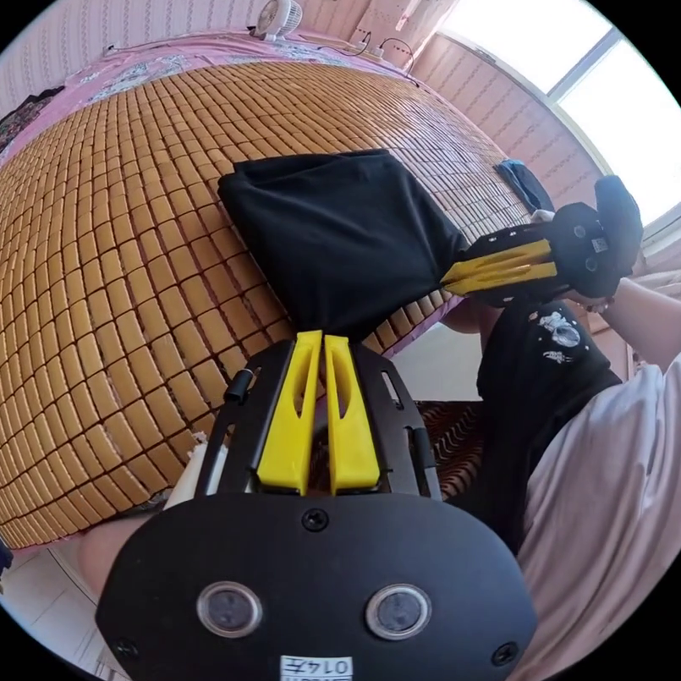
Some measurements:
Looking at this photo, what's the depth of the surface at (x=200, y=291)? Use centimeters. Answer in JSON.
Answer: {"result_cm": 21.0}
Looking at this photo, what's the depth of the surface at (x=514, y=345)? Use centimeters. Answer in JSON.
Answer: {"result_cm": 31.8}
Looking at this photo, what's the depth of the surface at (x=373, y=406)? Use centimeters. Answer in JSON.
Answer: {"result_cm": 8.2}
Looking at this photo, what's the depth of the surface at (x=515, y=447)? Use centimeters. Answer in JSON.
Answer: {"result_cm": 23.0}
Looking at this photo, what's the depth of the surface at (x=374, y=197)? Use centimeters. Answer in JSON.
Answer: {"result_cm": 29.3}
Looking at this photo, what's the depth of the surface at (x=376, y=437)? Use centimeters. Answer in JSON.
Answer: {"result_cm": 7.3}
